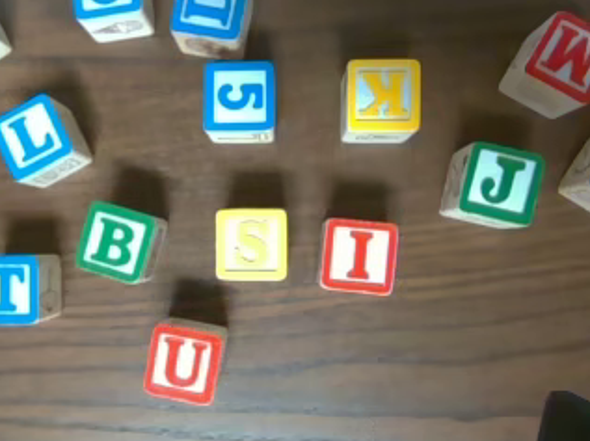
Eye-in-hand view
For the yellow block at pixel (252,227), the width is 1.2 inches.
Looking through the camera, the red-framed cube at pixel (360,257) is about 9.9 inches away.
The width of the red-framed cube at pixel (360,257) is 1.2 inches.
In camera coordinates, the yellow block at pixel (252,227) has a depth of 10.1 inches.
